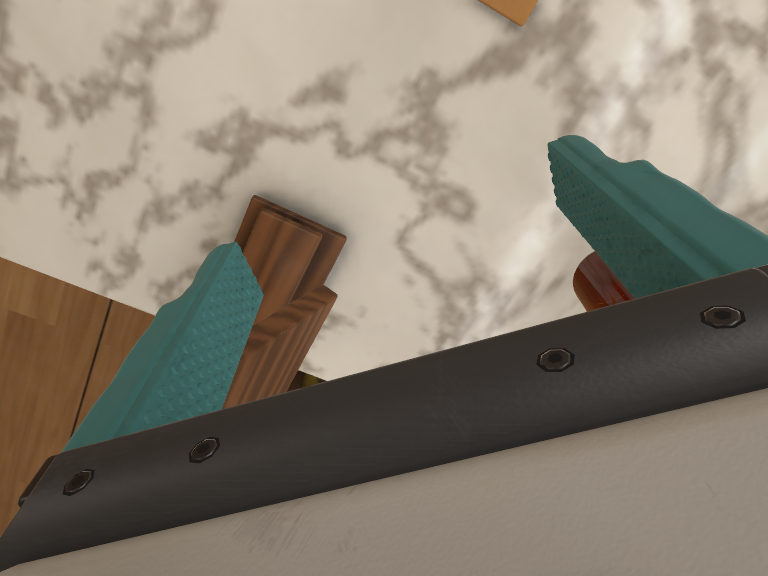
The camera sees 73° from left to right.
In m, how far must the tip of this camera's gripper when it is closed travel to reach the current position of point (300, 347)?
0.172

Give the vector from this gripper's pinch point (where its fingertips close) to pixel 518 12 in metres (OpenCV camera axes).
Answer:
(0.084, -0.158, 0.158)

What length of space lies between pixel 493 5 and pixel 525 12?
22 millimetres

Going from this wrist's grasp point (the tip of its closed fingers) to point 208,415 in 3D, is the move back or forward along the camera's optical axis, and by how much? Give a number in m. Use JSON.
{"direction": "back", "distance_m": 0.103}

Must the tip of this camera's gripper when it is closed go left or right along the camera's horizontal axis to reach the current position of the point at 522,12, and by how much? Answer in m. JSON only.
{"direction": "right", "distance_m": 0.087}

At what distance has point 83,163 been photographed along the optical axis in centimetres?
39.5

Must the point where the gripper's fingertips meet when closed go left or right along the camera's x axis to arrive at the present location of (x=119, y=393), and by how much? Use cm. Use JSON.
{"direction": "left", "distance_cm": 6.4}

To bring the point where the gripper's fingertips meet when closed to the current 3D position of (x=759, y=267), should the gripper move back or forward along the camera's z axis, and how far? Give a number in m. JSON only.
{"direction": "back", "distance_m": 0.100}

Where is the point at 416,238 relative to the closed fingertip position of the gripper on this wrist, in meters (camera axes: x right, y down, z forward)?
(0.023, -0.018, 0.245)

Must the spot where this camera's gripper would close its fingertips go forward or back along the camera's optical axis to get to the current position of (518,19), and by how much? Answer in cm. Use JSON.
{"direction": "forward", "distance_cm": 16.0}

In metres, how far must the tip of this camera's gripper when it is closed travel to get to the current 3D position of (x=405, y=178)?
0.228

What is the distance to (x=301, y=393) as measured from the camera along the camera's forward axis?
0.079 m

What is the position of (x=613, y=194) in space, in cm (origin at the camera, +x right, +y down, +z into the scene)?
(5.5, -2.2, 12.5)

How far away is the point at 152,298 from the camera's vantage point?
0.455 m

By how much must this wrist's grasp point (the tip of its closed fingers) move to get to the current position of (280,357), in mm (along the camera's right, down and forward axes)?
(-65, 63, 122)

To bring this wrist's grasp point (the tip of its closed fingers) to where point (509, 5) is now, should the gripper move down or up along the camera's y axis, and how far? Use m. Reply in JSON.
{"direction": "up", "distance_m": 0.162}

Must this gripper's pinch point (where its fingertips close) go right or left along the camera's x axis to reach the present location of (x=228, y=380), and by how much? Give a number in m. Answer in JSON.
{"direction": "left", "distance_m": 0.049}

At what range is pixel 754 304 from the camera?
0.212ft
